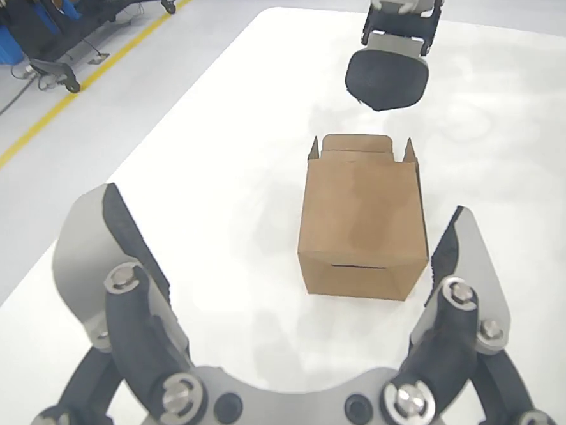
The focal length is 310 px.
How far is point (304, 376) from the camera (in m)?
0.221
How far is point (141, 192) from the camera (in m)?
0.346
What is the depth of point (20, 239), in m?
1.136
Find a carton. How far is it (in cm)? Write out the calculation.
Pixel: (362, 223)
Opposite edges: (301, 211), (423, 220)
Span in the image = sqrt((423 - 301)^2 + (220 - 211)^2) = 122 px
Real span: about 8.2 cm
Depth = focal length * real span / span in the image = 310 * 8.2 / 122 = 20.8 cm
